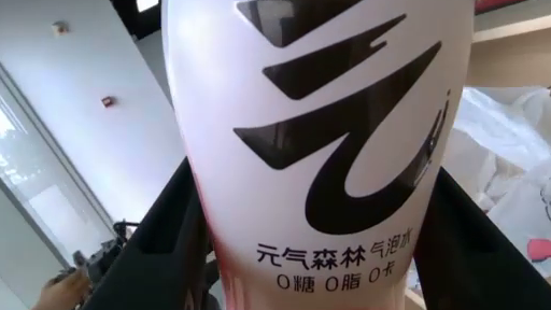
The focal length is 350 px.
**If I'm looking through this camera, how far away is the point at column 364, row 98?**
62 mm.

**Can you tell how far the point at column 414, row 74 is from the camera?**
63 mm.

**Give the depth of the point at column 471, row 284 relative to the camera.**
72 mm.

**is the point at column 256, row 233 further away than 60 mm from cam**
Yes.

